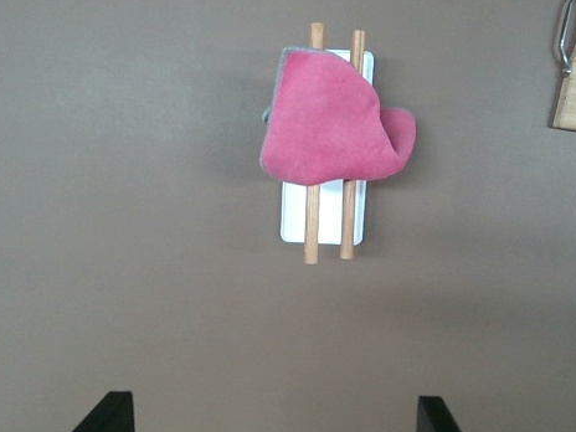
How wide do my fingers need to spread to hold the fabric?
about 0.111 m
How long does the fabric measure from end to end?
about 0.160 m
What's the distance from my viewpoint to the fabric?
about 0.476 m
